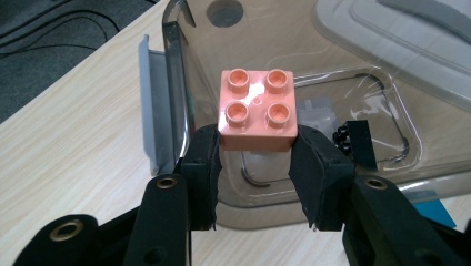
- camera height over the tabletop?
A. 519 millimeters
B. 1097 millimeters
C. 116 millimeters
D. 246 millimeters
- D
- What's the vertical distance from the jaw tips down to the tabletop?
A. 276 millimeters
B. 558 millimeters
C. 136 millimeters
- C
